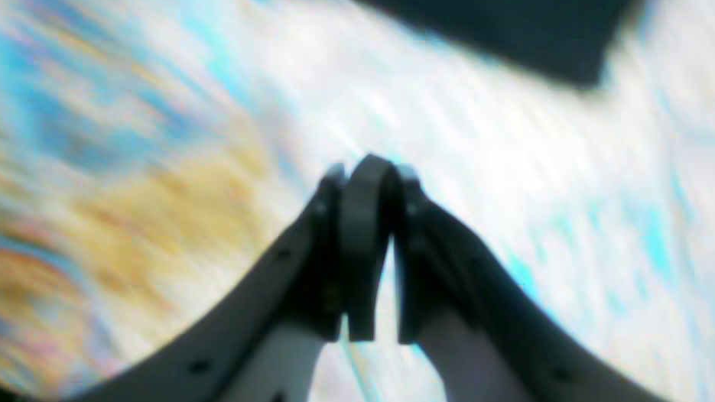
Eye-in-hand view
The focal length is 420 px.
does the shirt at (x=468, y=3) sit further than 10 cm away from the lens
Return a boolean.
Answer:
true
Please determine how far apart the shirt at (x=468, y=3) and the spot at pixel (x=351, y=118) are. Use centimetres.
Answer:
approximately 7.1 cm
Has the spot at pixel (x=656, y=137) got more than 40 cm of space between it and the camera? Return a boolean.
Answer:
false
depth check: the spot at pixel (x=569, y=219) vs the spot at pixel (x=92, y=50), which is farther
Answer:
the spot at pixel (x=569, y=219)
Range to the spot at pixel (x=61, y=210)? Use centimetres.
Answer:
approximately 17.9 cm
